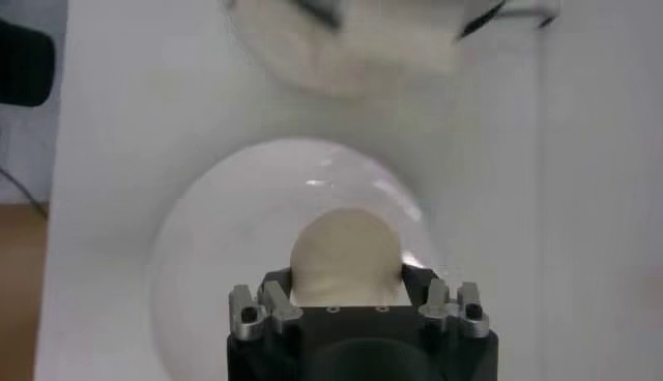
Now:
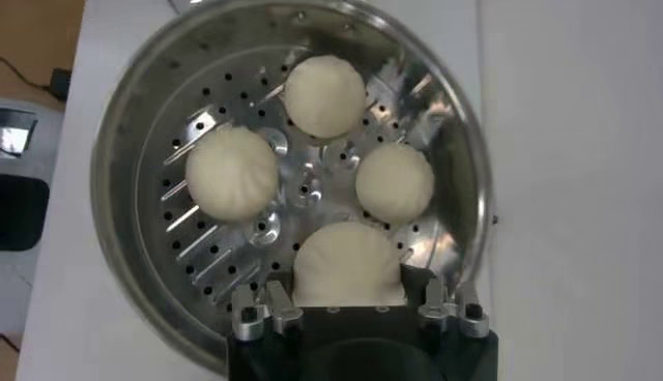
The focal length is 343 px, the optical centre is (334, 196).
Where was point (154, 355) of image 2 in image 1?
[201, 115]
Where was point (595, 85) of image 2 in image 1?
out of view
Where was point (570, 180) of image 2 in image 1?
out of view
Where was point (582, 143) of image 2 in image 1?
out of view
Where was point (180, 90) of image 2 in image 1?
out of view
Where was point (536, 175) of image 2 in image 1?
out of view
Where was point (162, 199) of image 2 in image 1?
out of view
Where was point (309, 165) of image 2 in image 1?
out of view
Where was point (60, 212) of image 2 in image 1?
out of view
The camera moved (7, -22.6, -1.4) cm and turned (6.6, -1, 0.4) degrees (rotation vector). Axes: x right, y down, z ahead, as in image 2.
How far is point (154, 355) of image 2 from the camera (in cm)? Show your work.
Same point in image 1: (201, 115)
Lens distortion: small
Without the rotation = (201, 115) rotated by (-6.6, 1, -0.4) degrees = (210, 157)
Shift in y = 157 - 355 = -198 px
Pixels from centre = 157 - 196 = -39 px
Depth = (focal length · move down - pixels from centre · move ahead) / shift = (343 · (-22.6) - (-39) · (-1.4)) / (-198) = (-7751.8 - 54.6) / (-198) = -7806.4 / (-198) = 39.4 cm
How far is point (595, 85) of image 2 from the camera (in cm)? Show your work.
Same point in image 1: out of view, so can't triangulate
Depth ≈ 60.0 cm
